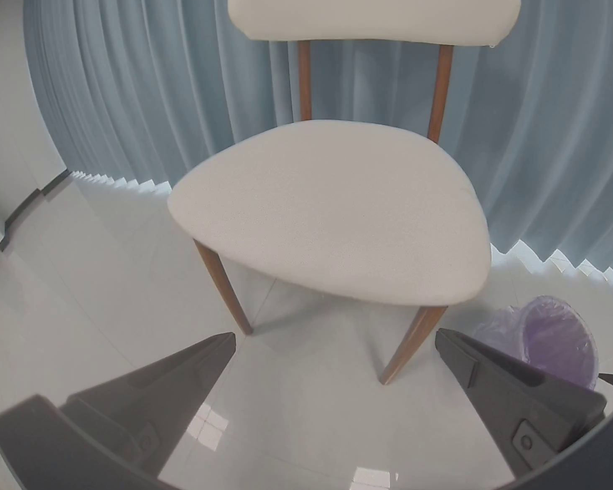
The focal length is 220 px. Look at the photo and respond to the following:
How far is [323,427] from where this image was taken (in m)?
0.408

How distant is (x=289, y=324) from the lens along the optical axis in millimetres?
590

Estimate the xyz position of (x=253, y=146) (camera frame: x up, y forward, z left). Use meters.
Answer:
(0.160, 0.332, 0.090)

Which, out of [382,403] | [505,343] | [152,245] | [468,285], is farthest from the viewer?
[152,245]

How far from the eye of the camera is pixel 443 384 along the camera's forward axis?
420mm

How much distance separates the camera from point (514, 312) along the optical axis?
0.302 m

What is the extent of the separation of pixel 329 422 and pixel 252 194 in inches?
19.86

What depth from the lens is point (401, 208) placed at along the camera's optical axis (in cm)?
20.2

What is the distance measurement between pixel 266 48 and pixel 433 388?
1.004 meters

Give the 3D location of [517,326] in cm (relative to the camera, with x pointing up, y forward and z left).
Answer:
(-15.6, 26.6, -36.7)

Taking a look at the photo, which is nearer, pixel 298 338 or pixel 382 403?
pixel 382 403

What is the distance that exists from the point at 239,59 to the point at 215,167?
47.6 cm

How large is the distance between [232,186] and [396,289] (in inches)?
8.55

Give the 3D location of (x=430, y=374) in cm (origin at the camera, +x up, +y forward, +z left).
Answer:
(-33.2, 44.6, -30.0)

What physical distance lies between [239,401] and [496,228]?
95.5 cm

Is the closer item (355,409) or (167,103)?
(355,409)

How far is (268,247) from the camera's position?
19.2 centimetres

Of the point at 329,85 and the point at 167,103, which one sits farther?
the point at 167,103

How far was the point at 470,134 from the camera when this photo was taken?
17.77 inches

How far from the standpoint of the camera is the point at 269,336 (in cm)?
57.3

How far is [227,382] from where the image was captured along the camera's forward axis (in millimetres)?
497

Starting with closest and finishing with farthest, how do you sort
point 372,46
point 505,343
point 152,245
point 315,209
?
point 315,209 → point 505,343 → point 372,46 → point 152,245

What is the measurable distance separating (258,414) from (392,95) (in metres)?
0.885
